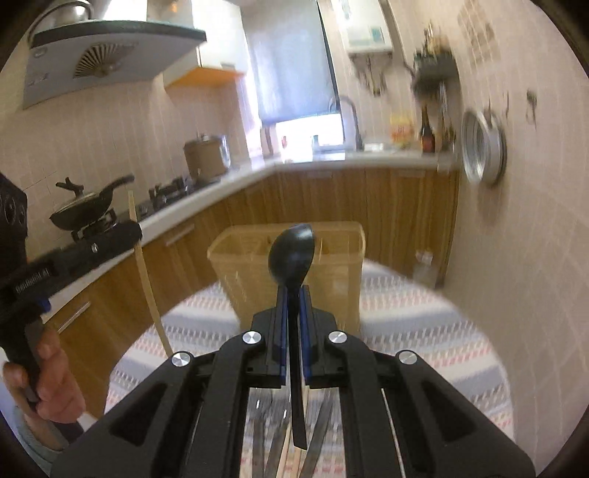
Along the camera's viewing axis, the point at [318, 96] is 148.7 cm out.
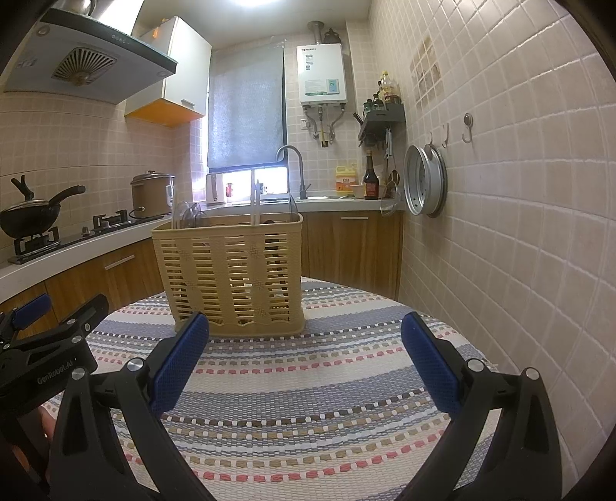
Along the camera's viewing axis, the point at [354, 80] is 140.2 cm out.
